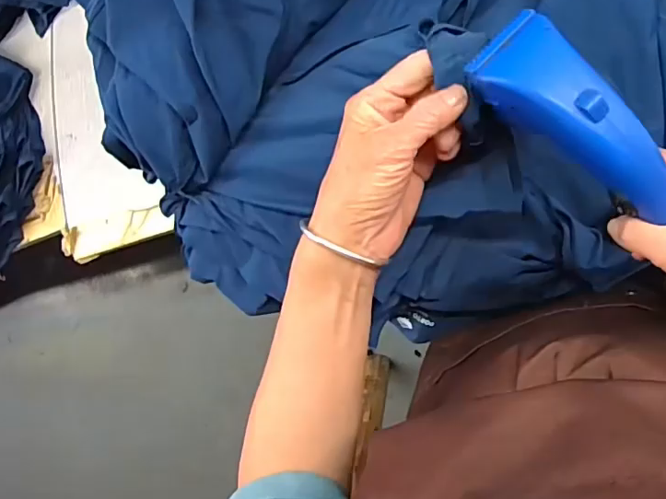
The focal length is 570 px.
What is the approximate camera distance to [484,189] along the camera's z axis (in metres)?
0.38

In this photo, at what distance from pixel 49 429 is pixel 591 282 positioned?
89.89 inches

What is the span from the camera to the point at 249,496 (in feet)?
1.14

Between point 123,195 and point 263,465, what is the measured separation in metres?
0.43

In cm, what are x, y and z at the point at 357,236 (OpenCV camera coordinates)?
(1.4, -0.7, 32.8)

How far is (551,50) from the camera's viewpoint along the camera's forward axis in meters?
0.27

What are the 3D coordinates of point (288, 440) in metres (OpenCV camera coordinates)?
(-0.035, 0.124, 0.360)

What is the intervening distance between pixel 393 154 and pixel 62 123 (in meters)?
0.61

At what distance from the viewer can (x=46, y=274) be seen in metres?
2.59

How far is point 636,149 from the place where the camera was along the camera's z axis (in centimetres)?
26.2

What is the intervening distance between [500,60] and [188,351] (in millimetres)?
1500

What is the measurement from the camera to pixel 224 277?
502 mm

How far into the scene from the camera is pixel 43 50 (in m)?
0.72

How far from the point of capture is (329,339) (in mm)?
350

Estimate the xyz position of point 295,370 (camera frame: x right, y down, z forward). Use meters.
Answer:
(-0.026, 0.076, 0.355)

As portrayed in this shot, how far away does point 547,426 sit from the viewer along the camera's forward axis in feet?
0.79
